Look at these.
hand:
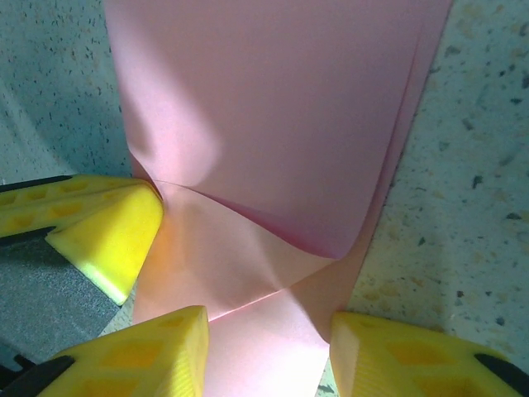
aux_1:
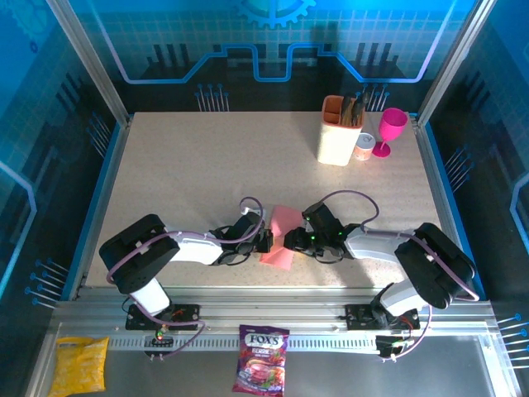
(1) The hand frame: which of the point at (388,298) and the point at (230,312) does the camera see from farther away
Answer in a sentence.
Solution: It's the point at (230,312).
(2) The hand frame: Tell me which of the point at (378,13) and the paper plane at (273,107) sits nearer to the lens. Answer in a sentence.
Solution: The point at (378,13) is nearer the lens.
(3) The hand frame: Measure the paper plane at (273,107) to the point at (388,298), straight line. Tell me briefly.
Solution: 58 millimeters
